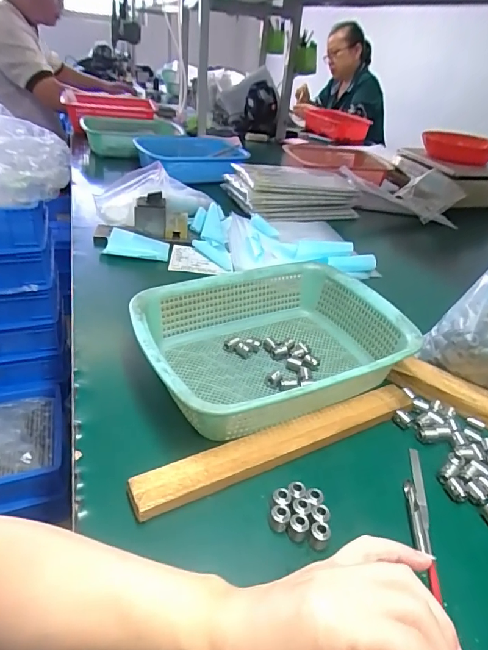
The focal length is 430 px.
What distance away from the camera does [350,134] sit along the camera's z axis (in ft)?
5.566

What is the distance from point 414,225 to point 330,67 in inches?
48.27

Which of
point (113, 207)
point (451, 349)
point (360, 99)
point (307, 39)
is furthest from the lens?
point (360, 99)

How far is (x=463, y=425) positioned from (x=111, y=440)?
1.254 ft

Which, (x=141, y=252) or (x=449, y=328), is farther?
(x=141, y=252)

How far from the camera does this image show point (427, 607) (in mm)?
212

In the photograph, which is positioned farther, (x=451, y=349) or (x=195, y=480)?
(x=451, y=349)

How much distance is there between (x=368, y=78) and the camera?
6.088ft

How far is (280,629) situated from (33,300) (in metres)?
1.035

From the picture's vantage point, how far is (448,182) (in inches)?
41.90

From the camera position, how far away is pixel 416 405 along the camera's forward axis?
0.493 metres

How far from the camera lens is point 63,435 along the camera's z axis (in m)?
1.111

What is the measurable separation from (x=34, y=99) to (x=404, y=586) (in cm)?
199.8

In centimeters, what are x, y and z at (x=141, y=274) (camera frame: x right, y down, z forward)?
(-17.8, -8.9, 74.6)

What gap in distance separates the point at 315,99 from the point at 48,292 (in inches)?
65.87

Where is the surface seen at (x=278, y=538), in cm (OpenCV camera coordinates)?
(2.9, 18.0, 36.0)

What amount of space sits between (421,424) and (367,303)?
0.523 ft

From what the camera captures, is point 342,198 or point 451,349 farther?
point 342,198

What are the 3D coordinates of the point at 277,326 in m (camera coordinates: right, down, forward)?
(0.048, 0.002, 0.604)

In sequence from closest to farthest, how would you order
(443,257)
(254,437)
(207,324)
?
(254,437), (207,324), (443,257)

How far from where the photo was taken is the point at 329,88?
203.6 cm

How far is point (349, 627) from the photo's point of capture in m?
0.199

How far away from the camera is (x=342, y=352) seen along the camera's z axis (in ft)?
1.852
